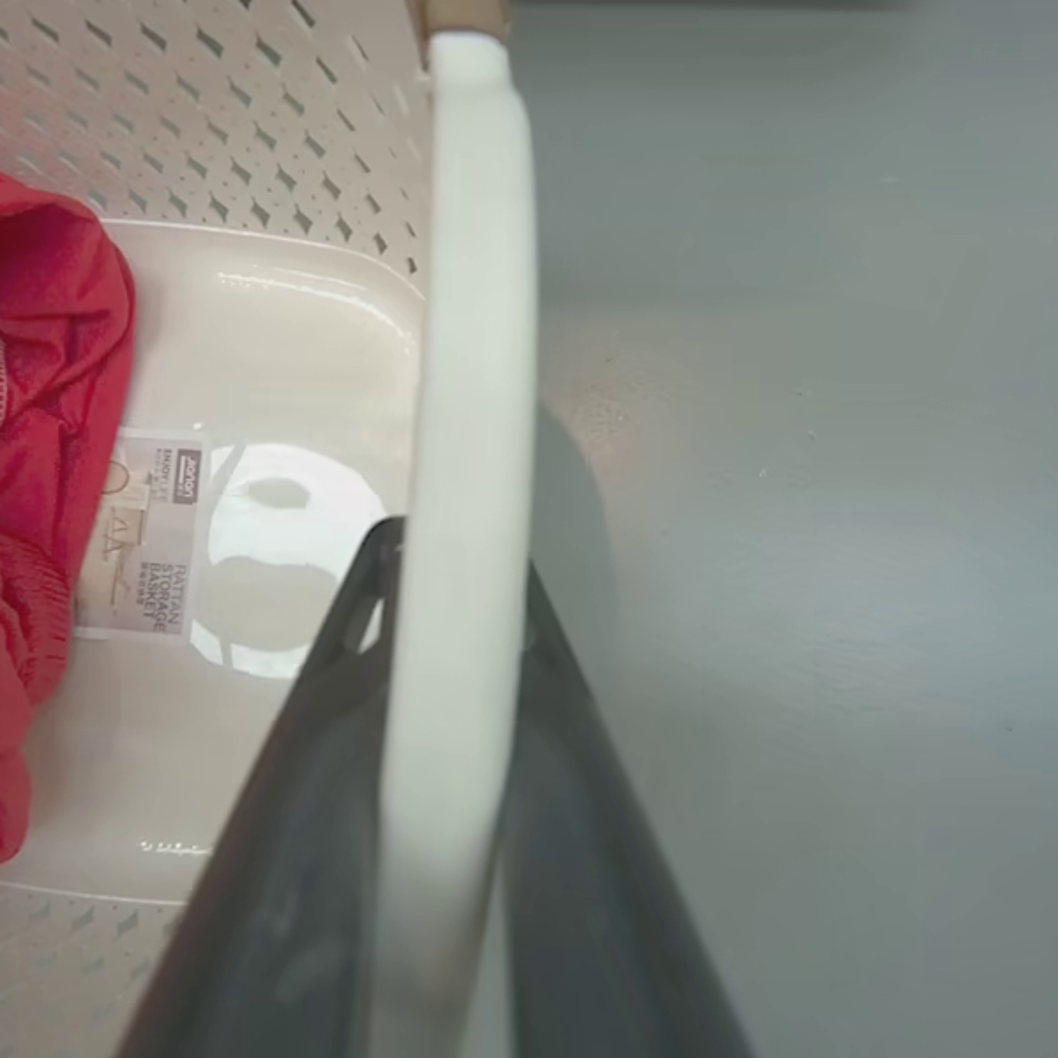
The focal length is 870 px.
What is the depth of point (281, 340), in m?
0.25
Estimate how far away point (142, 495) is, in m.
0.25
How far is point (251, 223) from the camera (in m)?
0.24
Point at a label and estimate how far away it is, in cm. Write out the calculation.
Position in the image: (133, 590)
Edge pixels: (129, 636), (160, 433)
Size in the image = sqrt((160 - 129)^2 + (636 - 433)^2) = 205 px
Real size: about 5.9 cm
Distance = focal length * real size / size in the image = 870 * 5.9 / 205 = 25.0 cm
